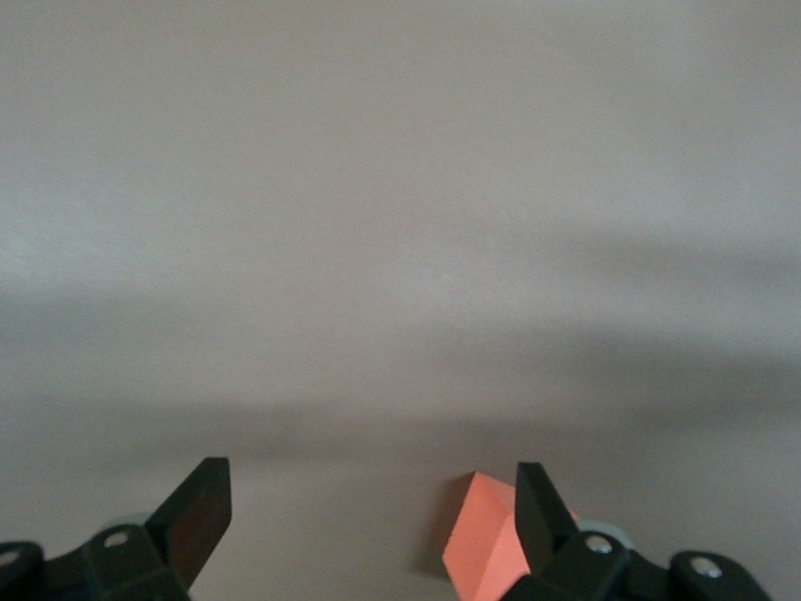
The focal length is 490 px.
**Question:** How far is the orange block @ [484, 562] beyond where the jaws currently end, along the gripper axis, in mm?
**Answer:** 81 millimetres

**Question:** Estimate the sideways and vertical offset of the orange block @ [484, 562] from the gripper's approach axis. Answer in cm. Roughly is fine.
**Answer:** 5 centimetres to the right, 8 centimetres down

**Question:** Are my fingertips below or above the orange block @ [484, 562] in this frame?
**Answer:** above

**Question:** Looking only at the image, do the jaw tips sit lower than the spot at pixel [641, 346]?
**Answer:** yes

